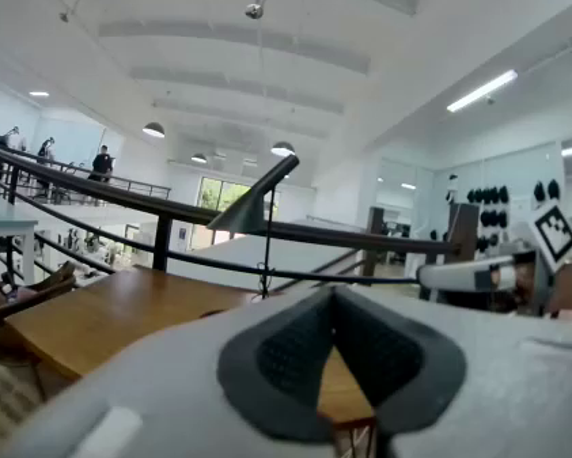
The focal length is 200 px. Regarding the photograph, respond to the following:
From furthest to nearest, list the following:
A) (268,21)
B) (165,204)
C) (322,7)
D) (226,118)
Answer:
(226,118) > (268,21) > (322,7) > (165,204)

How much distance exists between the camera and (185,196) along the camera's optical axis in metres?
6.52

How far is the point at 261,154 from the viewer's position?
6.43m

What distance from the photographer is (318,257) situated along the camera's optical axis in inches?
105.41

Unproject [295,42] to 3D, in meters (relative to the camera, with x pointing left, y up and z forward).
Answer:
(-0.030, 3.101, 2.602)

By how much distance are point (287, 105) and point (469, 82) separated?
4.21 metres

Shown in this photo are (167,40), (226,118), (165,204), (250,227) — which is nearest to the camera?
(250,227)

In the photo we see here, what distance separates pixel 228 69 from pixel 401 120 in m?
3.88

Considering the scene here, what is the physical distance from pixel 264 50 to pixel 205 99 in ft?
8.22

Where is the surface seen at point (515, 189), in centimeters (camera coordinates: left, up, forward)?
(-315.4, 38.0, 175.9)

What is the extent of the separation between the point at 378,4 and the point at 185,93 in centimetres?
485.5

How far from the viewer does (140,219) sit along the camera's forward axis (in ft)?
17.38

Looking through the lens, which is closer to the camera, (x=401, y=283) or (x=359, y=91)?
(x=401, y=283)

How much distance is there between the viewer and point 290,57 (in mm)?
2922

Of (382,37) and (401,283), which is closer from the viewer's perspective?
(401,283)

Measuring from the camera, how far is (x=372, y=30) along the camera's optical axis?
1919 millimetres

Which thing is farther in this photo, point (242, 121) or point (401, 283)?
point (242, 121)

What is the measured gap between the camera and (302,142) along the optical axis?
5904mm

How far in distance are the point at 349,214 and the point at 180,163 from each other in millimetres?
5595

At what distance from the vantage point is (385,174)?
3.79 m

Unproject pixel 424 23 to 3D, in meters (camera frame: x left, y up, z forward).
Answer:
(-1.402, 2.144, 1.170)

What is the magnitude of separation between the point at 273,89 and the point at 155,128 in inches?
112.11

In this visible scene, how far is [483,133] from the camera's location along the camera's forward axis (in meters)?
2.15
